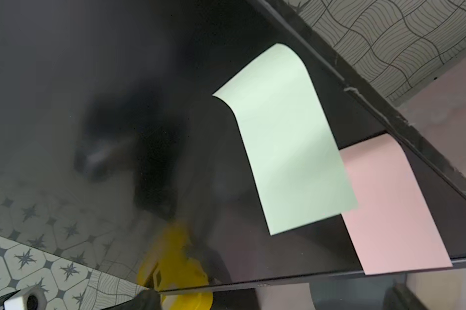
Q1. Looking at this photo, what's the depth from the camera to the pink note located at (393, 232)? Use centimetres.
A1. 18.7 centimetres

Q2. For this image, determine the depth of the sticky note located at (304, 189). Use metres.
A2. 0.146 metres

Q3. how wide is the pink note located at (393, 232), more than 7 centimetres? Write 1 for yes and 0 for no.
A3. 0

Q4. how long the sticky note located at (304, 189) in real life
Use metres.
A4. 0.071 metres

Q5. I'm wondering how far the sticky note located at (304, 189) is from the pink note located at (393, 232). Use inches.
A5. 3.0 inches

